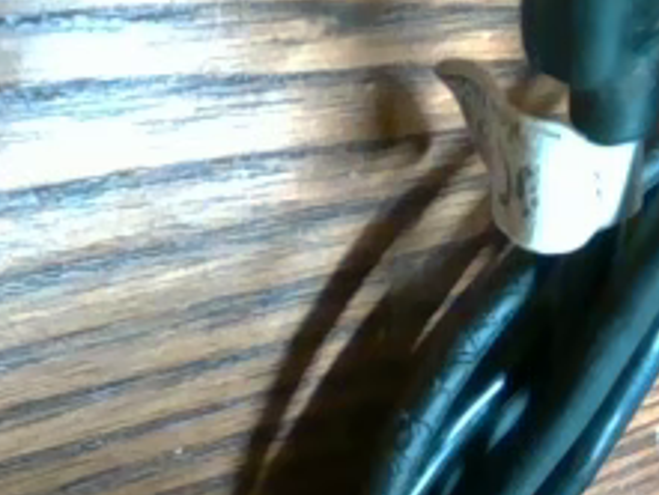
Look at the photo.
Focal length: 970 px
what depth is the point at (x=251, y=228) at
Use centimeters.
7.8 centimeters or so.
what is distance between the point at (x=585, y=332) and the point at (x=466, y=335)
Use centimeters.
~1.0 centimeters
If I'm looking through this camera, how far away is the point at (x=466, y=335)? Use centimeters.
8.3 centimeters.
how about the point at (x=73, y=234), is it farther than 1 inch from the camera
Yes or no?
yes
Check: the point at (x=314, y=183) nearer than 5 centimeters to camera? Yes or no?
no
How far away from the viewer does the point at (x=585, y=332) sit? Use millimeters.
It's roughly 80 millimeters from the lens.
